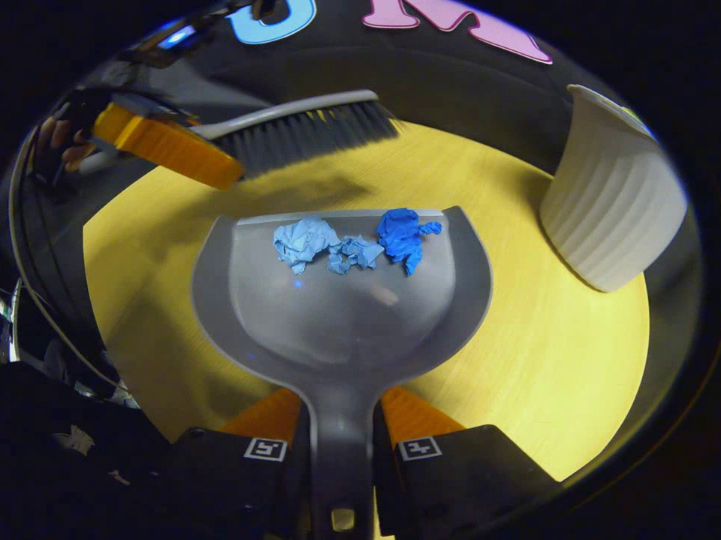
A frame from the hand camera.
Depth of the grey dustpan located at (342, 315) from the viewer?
16.8 centimeters
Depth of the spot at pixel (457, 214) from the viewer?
18.4 centimeters
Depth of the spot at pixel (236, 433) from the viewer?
6.9 centimeters
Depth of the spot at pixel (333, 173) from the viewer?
31.5 centimeters
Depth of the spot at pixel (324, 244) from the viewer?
18.1 centimeters
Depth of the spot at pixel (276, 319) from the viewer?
16.2 centimeters
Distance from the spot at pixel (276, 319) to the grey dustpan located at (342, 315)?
4.9 centimeters
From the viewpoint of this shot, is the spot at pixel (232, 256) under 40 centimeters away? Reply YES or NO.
YES
